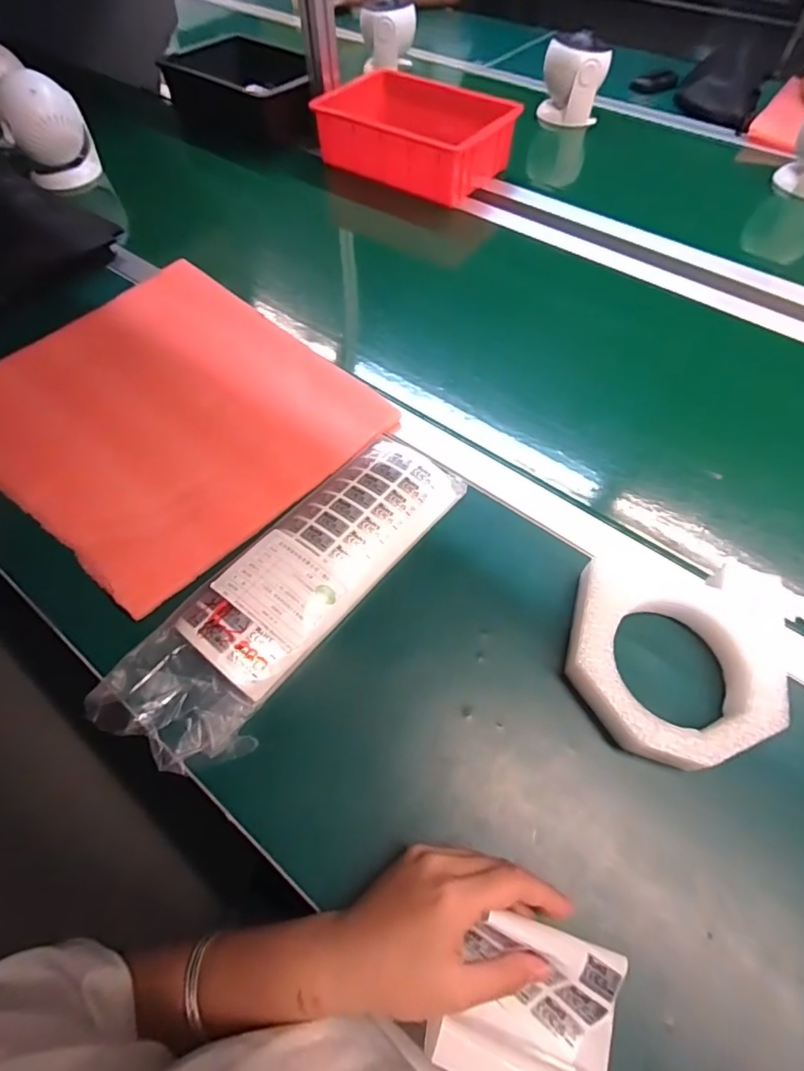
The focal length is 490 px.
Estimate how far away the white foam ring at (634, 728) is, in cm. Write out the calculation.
Opposite edges: (564, 661), (787, 660)
Actual size ≈ 17.3 cm
Size in pixels = sqrt((787 - 564)^2 + (661 - 660)^2) = 223 px
Distance = focal length * actual size / size in pixels = 490 * 17.3 / 223 = 38.0 cm
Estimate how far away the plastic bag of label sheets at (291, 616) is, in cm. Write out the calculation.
Opposite edges: (156, 767), (451, 474)
Actual size ≈ 36.6 cm
Size in pixels = sqrt((451 - 156)^2 + (767 - 474)^2) = 416 px
Distance = focal length * actual size / size in pixels = 490 * 36.6 / 416 = 43.1 cm
